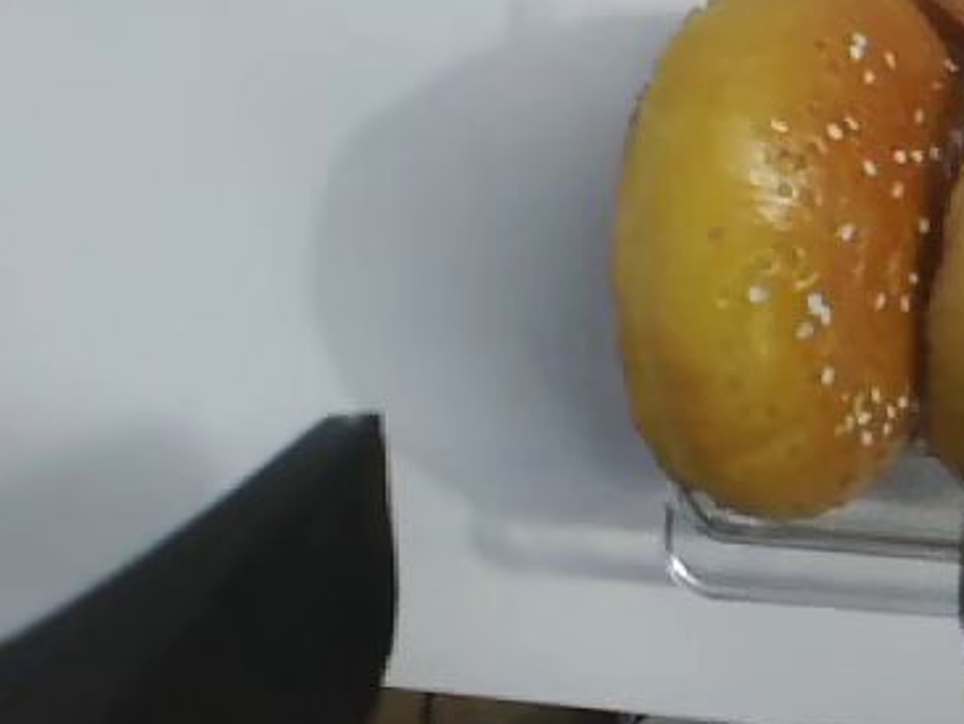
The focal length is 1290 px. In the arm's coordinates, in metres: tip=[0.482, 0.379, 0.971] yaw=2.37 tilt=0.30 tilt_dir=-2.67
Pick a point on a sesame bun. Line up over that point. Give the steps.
Sesame bun: pixel (791, 154)
Spot straight below the gripper: (625, 401)
Offset right in the picture ≈ 0.022 m
Offset up in the picture ≈ 0.036 m
Picture right, in the arm's axes = (cos(yaw), sin(yaw)) = (cos(2.37), sin(2.37)) = (-0.717, 0.697)
Picture up, in the arm's axes = (-sin(yaw), cos(yaw)) = (-0.697, -0.717)
Move = offset right × picture right + offset up × picture up = 0.022 × (-0.717, 0.697) + 0.036 × (-0.697, -0.717) = (-0.041, -0.010) m
New position = tip + move = (0.482, 0.379) + (-0.041, -0.010) = (0.441, 0.369) m
Distance to move = √((-0.041)² + (-0.010)²) = 0.042 m
Lined up to begin with (within 0.02 m)? 0.042 ≥ 0.02, so no
